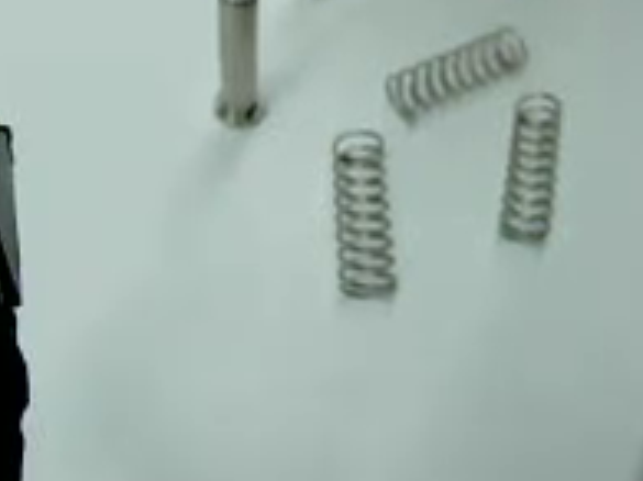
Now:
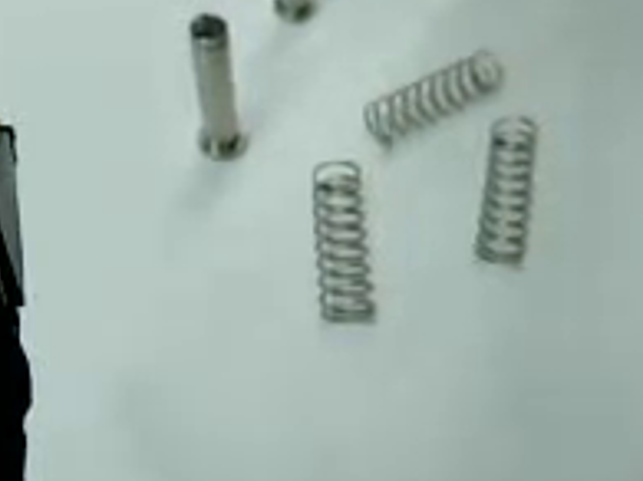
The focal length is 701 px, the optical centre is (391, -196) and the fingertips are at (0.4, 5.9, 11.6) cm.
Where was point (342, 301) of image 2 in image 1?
[362, 275]
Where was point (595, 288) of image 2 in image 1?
[608, 274]
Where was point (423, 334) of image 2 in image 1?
[441, 312]
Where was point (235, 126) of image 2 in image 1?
[255, 94]
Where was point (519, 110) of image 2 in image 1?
[543, 88]
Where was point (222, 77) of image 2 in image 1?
[247, 38]
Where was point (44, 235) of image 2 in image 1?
[45, 221]
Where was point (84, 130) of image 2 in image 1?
[98, 101]
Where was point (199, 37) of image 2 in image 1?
out of view
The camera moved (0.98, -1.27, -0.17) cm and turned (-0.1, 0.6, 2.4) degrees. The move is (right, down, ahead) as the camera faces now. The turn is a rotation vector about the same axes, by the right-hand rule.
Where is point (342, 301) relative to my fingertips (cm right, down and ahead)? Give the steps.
Match in image 1: (362, 275)
Lens distortion: too large to triangulate
Depth by eye ≈ 16.9 cm
Right of the camera ≈ -1.4 cm
Down from the camera ≈ 14.7 cm
From the fingertips = (right, down, depth) − fingertips = (-1.4, 14.7, 16.9) − (0.4, 5.9, 11.6) = (-1.8, 8.8, 5.3) cm
If I closed now, would that point be between the fingertips? no
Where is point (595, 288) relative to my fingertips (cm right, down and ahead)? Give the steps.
Match in image 1: (608, 274)
Lens distortion: too large to triangulate
Depth by eye ≈ 17.6 cm
Right of the camera ≈ 6.4 cm
Down from the camera ≈ 15.3 cm
From the fingertips = (right, down, depth) − fingertips = (6.4, 15.3, 17.6) − (0.4, 5.9, 11.6) = (6.0, 9.4, 6.0) cm
If I closed now, would that point be between the fingertips? no
